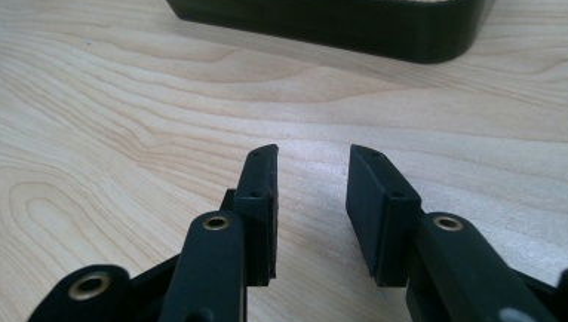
**how much deeper in the frame is point 282,49 than point 378,235
Report lengths in m. Round it.**
0.10 meters

**Point 11,287 or point 487,141, farther from camera?**
point 11,287

**Let me know the depth of point 335,310. Report lengths in m. Round it.**
0.10 meters

**I need to know: is point 464,73 over 0.17 meters from the camera? Return a boolean.**
false

